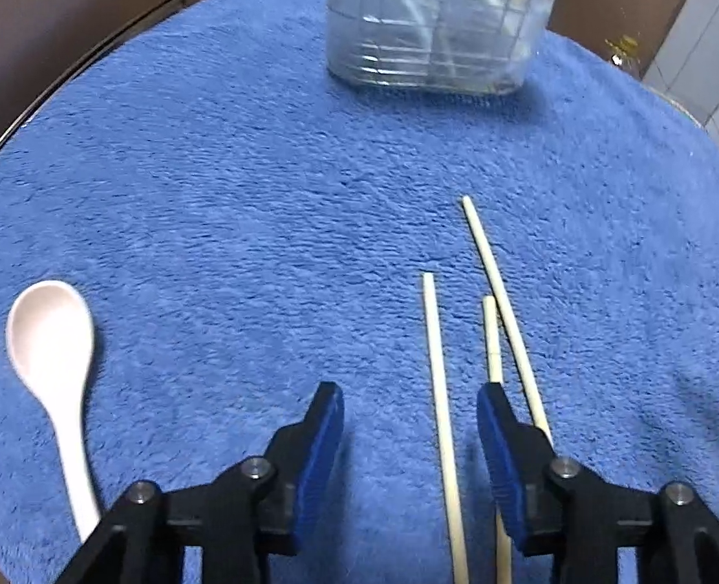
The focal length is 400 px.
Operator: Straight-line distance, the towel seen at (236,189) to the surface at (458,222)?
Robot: approx. 11.8 centimetres
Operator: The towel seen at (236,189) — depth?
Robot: approx. 20.1 centimetres
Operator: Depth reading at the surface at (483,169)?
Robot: approx. 21.5 centimetres
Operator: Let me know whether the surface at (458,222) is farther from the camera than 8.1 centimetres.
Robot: yes
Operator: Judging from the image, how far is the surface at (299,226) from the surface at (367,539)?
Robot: approx. 14.2 centimetres
